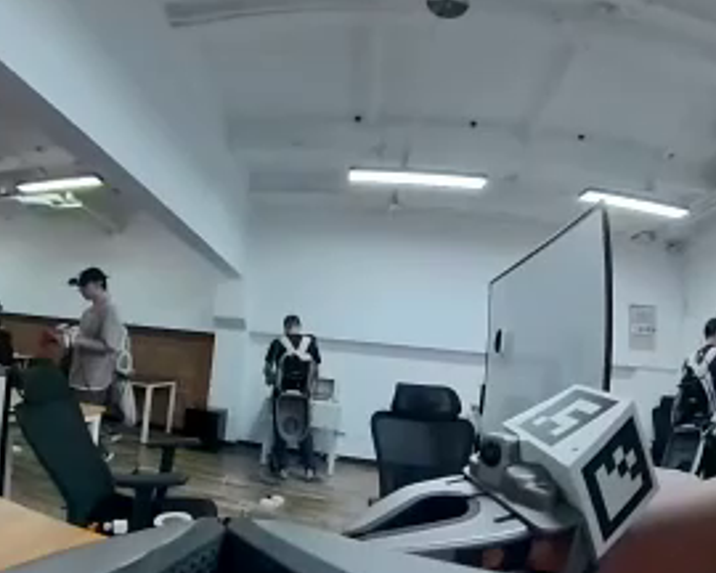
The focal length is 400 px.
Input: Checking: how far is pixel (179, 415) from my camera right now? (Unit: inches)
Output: approximately 172.9 inches
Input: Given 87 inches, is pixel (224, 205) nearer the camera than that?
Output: no
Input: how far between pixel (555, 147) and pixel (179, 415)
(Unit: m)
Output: approximately 5.171 metres
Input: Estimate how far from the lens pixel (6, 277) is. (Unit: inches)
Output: approximately 163.8 inches
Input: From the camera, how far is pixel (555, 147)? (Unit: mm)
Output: approximately 4175 millimetres
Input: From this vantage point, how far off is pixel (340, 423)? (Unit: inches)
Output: approximately 166.7 inches
